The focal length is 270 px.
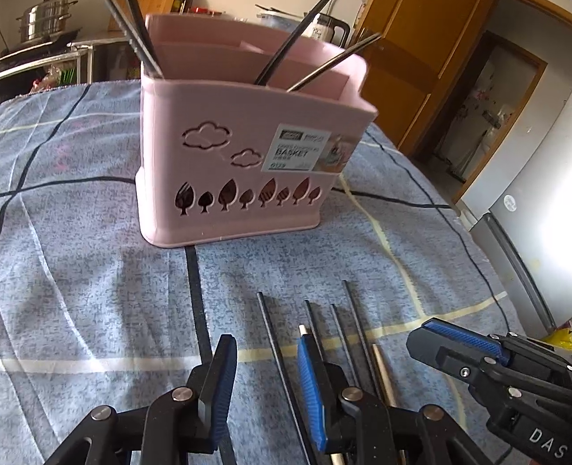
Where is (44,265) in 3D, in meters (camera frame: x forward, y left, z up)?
(0.122, 0.153, -0.014)

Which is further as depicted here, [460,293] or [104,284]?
[460,293]

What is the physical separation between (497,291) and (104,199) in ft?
1.45

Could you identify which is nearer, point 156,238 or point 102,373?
point 102,373

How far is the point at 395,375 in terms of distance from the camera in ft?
0.50

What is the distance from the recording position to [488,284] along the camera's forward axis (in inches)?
10.84

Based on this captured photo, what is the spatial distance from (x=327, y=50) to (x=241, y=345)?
0.23 m

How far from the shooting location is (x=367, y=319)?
0.18 m

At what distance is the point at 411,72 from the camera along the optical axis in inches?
49.90

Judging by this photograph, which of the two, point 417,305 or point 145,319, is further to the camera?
point 417,305

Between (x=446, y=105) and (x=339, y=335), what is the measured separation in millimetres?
3296

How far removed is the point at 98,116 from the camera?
0.859 feet

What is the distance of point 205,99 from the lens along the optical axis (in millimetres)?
113

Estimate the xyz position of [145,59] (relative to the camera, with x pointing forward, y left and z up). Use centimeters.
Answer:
(9.9, 6.4, 8.7)

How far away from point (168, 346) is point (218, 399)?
0.07 meters

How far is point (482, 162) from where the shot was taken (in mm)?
2191

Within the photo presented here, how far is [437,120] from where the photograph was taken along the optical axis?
8.501 feet

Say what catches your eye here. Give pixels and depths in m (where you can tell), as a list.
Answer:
- fridge (559, 183)
- pink utensil basket (227, 161): 0.149 m
- steel pot (46, 20)
